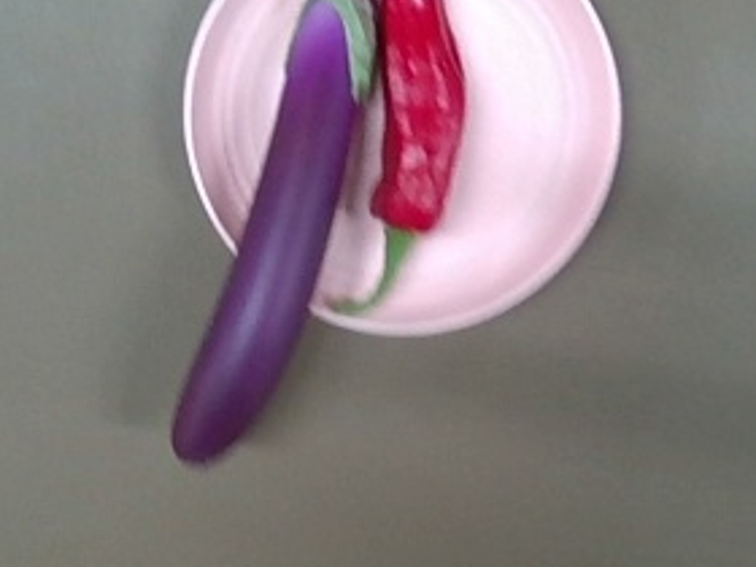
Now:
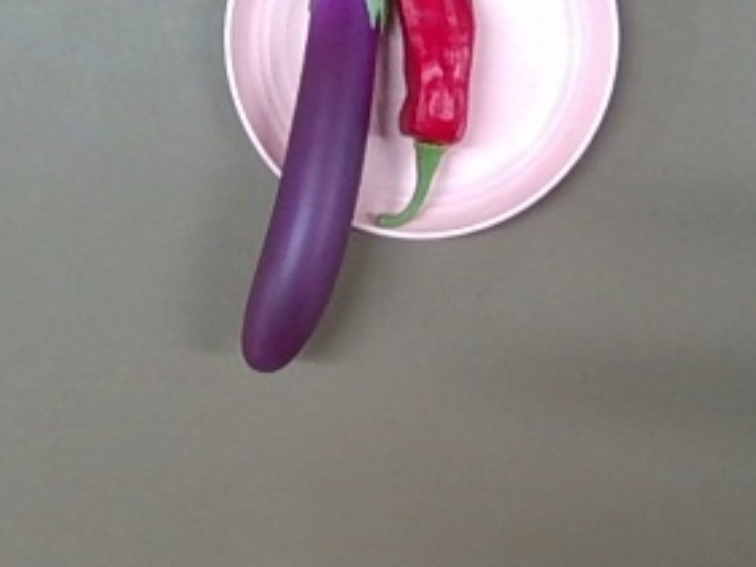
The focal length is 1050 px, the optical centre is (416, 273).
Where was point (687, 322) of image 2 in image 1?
[652, 437]
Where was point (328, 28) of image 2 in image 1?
[304, 92]
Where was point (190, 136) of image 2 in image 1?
[134, 187]
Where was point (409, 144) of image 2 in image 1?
[378, 226]
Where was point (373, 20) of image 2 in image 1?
[356, 89]
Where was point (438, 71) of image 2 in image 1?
[421, 155]
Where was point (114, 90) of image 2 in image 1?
[53, 128]
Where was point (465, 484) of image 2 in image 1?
out of view
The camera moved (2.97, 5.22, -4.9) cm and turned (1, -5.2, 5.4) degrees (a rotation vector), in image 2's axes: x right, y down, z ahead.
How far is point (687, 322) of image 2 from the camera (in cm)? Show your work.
Match in image 1: (652, 437)
Lens distortion: small
With the camera's turn undone = (652, 437) rotated by (-1, 5.2, -5.4) degrees = (771, 432)
Parallax in y = 432 - 322 = 110 px
Pixels from centre = 432 - 273 = 159 px
Depth = (focal length · move down - pixels from centre · move ahead) / parallax = (1050 · 5.22 - 159 · (-4.9)) / 110 = (5481 - (-779.1)) / 110 = 6260.1 / 110 = 56.9 cm
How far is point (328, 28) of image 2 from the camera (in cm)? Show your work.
Match in image 1: (304, 92)
Lens distortion: small
With the camera's turn undone = (304, 92) rotated by (-1, 5.2, -5.4) degrees = (384, 119)
Parallax in y = 119 - 28 = 91 px
Pixels from centre = 119 - 273 = -154 px
Depth = (focal length · move down - pixels from centre · move ahead) / parallax = (1050 · 5.22 - (-154) · (-4.9)) / 91 = (5481 - 754.6) / 91 = 4726.4 / 91 = 51.9 cm
